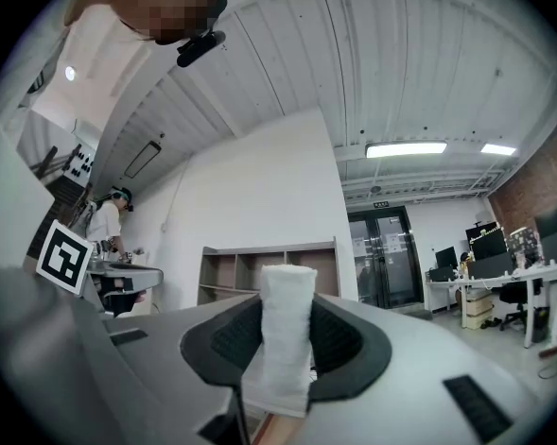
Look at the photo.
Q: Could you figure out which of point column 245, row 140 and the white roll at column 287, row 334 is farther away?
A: Point column 245, row 140 is more distant.
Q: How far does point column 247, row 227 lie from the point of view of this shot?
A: Point column 247, row 227 sits about 104 centimeters away.
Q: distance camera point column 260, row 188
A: Looks like 113 centimeters.
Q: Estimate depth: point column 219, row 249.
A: That's 104 centimeters.
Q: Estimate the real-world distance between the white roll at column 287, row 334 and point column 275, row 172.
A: Somewhere around 116 centimeters.
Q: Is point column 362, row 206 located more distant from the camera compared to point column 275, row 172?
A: yes
